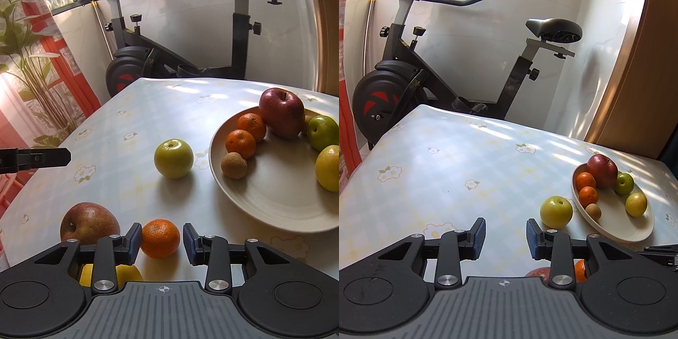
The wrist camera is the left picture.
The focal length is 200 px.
Prompt: Work out which of the green-yellow apple at pixel column 174, row 158 and the cream oval plate at pixel column 288, row 208 is closer to the camera.
Response: the cream oval plate

Prompt: What's the depth of the reddish apple at pixel column 90, row 221 in this frame?
Response: about 6.5 in

Prompt: Tell me how wide the green-yellow apple at pixel column 174, row 158 is.
Response: about 1.8 in

Prompt: Where along the depth axis is the big red apple at pixel column 281, row 113, counting from the camera?
Response: about 7.3 in

